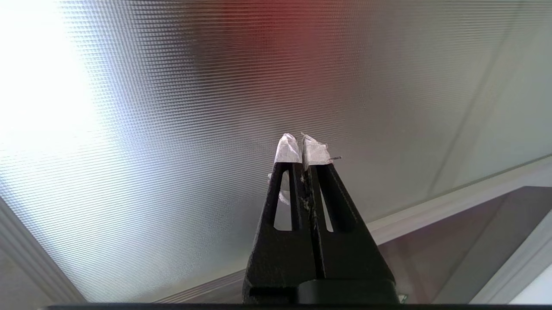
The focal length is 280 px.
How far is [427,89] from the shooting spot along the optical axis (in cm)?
30.2

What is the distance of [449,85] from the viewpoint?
0.309 metres
